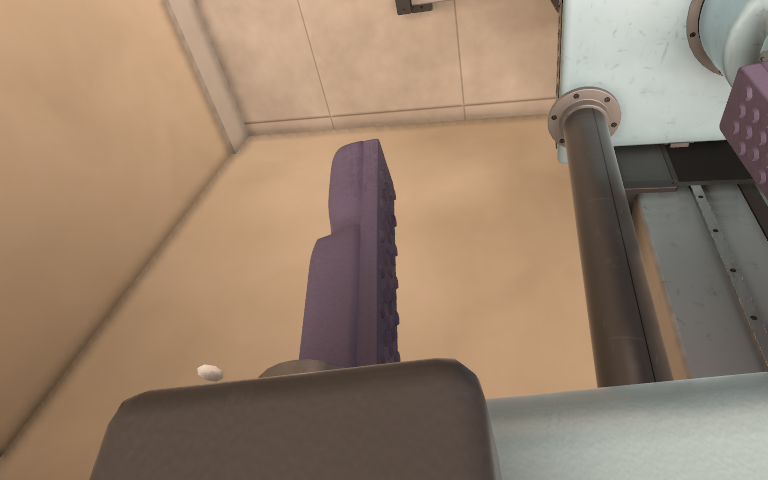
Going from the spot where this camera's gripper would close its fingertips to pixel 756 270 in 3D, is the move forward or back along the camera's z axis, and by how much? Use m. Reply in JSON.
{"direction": "forward", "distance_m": 0.376}

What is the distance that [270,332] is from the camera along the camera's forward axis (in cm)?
107.5

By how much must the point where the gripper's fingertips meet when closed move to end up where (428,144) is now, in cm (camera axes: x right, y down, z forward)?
(13.6, -27.6, 142.2)

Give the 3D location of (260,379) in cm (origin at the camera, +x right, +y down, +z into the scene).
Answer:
(-1.0, 1.1, 4.1)

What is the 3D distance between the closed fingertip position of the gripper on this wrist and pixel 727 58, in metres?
0.524

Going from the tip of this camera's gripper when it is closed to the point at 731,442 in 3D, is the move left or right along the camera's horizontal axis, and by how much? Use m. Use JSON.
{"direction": "right", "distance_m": 0.032}

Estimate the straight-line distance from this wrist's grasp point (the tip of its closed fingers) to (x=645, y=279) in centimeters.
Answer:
37.7

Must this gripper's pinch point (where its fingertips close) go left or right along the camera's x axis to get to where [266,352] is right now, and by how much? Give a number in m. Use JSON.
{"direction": "left", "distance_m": 0.245}

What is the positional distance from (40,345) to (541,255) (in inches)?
42.63

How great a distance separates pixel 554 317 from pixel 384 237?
94.2cm

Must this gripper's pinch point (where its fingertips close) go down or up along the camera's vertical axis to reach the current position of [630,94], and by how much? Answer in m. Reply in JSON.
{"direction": "up", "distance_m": 0.164}

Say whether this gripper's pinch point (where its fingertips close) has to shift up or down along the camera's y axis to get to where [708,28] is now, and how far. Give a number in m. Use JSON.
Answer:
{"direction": "up", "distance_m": 0.204}

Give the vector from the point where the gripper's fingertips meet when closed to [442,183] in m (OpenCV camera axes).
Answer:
(0.159, -0.137, 1.253)

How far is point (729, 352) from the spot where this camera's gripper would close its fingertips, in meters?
0.451

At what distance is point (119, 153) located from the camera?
49.47 inches

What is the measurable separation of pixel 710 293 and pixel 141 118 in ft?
4.385

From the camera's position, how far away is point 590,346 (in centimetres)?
90.2

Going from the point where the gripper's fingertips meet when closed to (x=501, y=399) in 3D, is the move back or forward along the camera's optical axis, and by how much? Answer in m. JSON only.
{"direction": "back", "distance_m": 0.059}

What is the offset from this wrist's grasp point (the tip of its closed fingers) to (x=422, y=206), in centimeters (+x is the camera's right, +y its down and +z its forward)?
(10.0, -7.0, 119.2)

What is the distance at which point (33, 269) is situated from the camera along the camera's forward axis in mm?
1032
